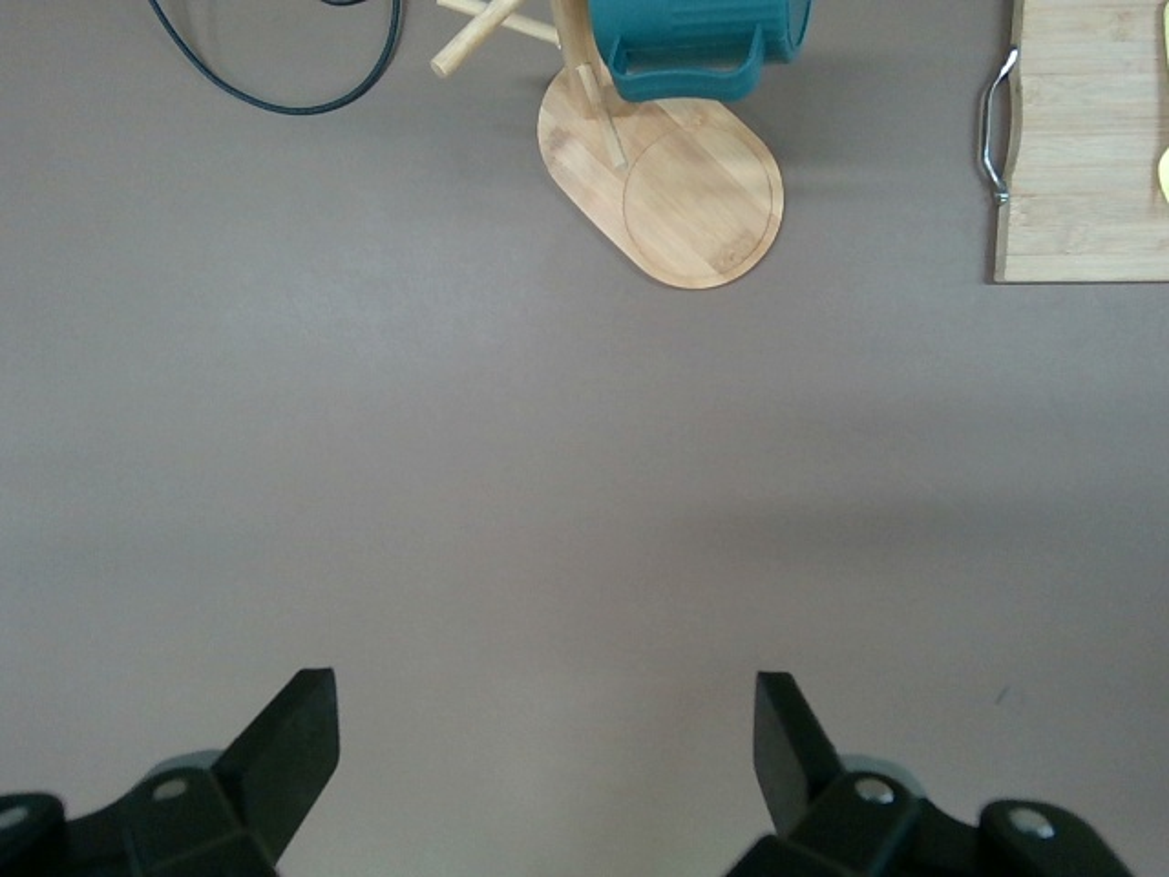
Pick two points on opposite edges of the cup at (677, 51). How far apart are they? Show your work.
Physical span ≈ 10.0 cm
Opposite edges: (600, 51), (797, 51)
Span in pixels = 797 − 600 = 197 px
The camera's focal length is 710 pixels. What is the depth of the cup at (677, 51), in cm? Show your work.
Distance = focal length × physical span / span in pixels = 710 × 10.0 / 197 = 36.0 cm
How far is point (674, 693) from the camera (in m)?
0.639
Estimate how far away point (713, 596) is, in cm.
62.5
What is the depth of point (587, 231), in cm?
58.8
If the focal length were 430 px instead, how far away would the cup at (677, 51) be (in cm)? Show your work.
Distance = focal length × physical span / span in pixels = 430 × 10.0 / 197 = 21.8 cm
